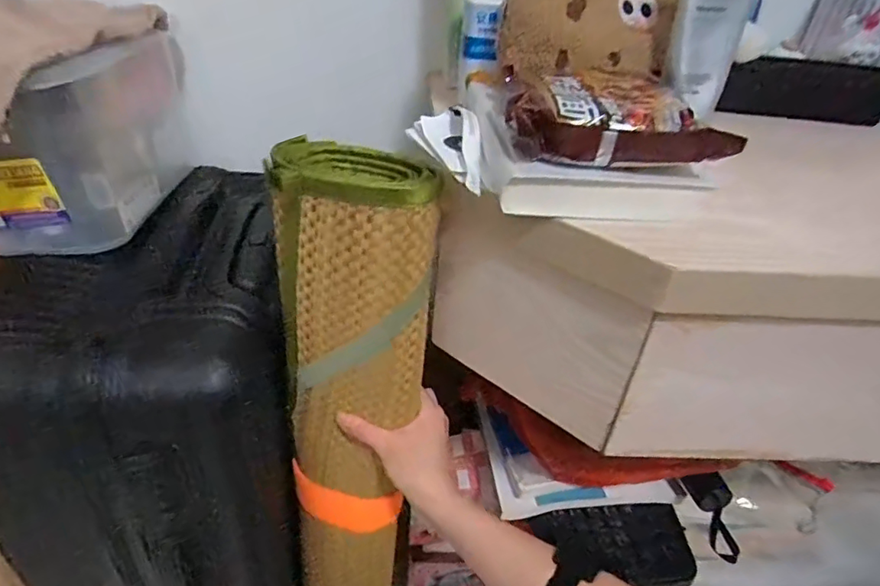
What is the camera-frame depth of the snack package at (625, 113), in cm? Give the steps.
Edges: (513, 136), (745, 138)
Physical size across the line of sight ≈ 16.5 cm
Size in pixels = sqrt((745 - 513)^2 + (138 - 136)^2) = 232 px
Focal length ≈ 540 px
Distance = focal length * physical size / size in pixels = 540 * 16.5 / 232 = 38.4 cm
